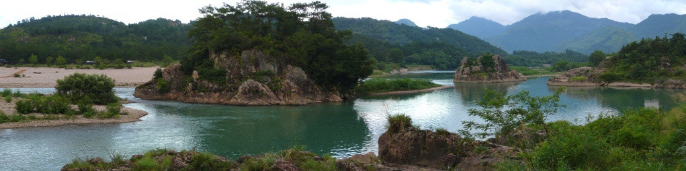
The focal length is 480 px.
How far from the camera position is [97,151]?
2348 centimetres

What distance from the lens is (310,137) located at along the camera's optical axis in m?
29.1

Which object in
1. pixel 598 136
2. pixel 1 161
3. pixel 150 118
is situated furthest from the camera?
pixel 150 118

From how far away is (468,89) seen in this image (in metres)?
75.8

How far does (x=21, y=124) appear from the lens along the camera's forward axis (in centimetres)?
3091

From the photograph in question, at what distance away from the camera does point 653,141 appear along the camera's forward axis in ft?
40.1

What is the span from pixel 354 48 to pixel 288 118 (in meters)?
20.1

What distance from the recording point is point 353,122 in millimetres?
36382

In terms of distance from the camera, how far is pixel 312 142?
89.8ft

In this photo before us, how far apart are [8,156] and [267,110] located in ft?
78.0

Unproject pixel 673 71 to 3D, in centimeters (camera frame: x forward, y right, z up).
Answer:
(7606, 5120, 224)

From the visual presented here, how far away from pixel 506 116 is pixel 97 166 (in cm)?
1189

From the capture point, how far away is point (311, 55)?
55.6m

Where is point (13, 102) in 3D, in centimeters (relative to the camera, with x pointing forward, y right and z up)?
(3621, -2500, -130)

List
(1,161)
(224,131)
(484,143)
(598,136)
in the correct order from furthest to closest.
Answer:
(224,131) > (1,161) > (484,143) > (598,136)

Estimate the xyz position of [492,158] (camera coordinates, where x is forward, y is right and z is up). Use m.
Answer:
(13.98, 4.28, -2.09)

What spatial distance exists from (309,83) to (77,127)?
25821mm

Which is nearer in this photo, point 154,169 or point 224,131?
point 154,169

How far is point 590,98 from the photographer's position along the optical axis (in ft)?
190

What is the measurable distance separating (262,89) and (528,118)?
38.4m

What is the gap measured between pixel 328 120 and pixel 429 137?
68.1 ft

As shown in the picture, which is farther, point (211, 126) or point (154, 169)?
point (211, 126)

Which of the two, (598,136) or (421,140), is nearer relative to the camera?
(598,136)
